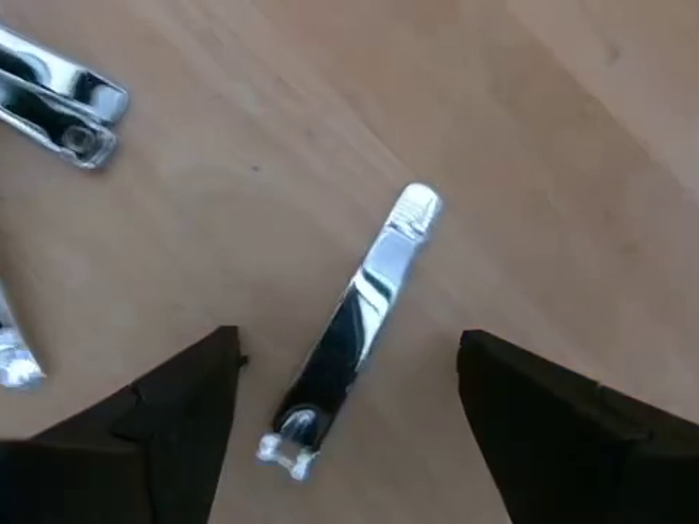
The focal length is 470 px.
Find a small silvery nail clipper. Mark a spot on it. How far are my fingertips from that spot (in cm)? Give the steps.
Where the fingertips would meet: at (345, 343), depth ≈ 10.9 cm
Small silvery nail clipper: at (315, 398), depth ≈ 10.9 cm
Forward = object depth − fingertip depth = 10.9 − 10.9 = 0.0 cm
Right of the fingertips ≈ -0.7 cm
Down from the fingertips ≈ 1.3 cm
Distance = √(forward² + right² + down²) = √(0.0² + (-0.7)² + 1.3²) = 1.5 cm
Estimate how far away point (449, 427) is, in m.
0.110
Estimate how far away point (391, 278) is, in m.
0.112
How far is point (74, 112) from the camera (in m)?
0.113
